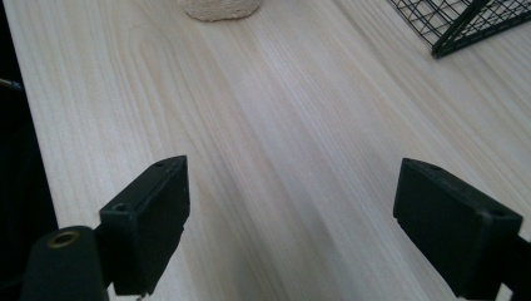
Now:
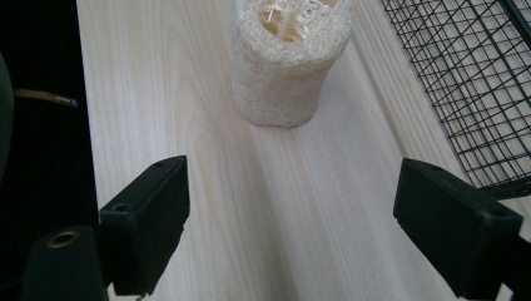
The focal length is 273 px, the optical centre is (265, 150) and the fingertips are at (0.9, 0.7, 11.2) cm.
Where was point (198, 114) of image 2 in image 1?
[139, 21]
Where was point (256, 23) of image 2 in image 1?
out of view
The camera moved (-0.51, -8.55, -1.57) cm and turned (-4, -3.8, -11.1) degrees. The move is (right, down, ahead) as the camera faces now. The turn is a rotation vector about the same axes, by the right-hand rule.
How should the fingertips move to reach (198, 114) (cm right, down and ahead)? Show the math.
Match in image 1: (139, 21)
Lens distortion: small
Without the rotation = (139, 21) rotated by (4, 3.8, 11.1) degrees = (185, -20)
Shift in y = -20 - 114 = -134 px
Pixels from centre = -20 - 150 = -170 px
Depth = (focal length * move down - pixels from centre * move ahead) / shift = (273 * (-8.55) - (-170) * (-1.57)) / (-134) = (-2334.15 - 266.9) / (-134) = -2601.05 / (-134) = 19.4 cm
Right of the camera = (x - centre x) * depth / focal length = (198 - 265) * 19.4 / 273 = -4.8 cm
Down from the camera = (y - centre y) * depth / focal length = (114 - 150) * 19.4 / 273 = -2.6 cm
Offset = (right, down, depth) - fingertips = (-4.8, -2.6, 19.4) - (0.9, 0.7, 11.2) = (-5.7, -3.3, 8.2) cm
Between the fingers? no
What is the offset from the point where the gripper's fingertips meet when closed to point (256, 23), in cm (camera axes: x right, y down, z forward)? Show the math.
Match in image 1: out of view, so can't triangulate
Depth ~ 12.3 cm
Right of the camera = (x - centre x) * depth / focal length = (256 - 265) * 12.3 / 273 = -0.4 cm
Down from the camera = (y - centre y) * depth / focal length = (23 - 150) * 12.3 / 273 = -5.7 cm
Offset = (right, down, depth) - fingertips = (-0.4, -5.7, 12.3) - (0.9, 0.7, 11.2) = (-1.3, -6.4, 1.1) cm
Between the fingers? no
